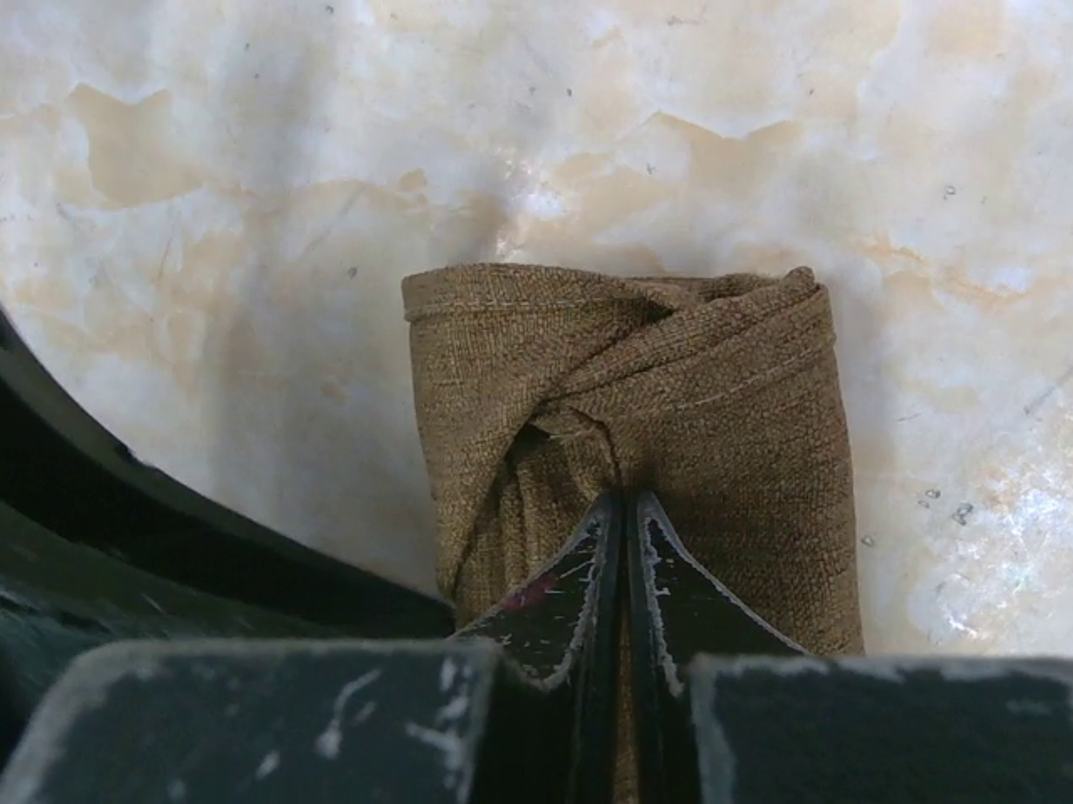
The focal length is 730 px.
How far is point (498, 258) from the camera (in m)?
0.158
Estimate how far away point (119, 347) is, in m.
0.189
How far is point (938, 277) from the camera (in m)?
0.136
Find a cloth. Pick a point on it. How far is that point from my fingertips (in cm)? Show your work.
Where the fingertips would meet: pixel (626, 507), depth ≈ 14.9 cm
Cloth: pixel (602, 381), depth ≈ 13.3 cm
Ahead = object depth - fingertip depth = 13.3 - 14.9 = -1.6 cm
Right of the fingertips ≈ -0.4 cm
Down from the fingertips ≈ -2.5 cm
Total distance = √(ahead² + right² + down²) = √((-1.6)² + (-0.4)² + (-2.5)²) = 3.0 cm
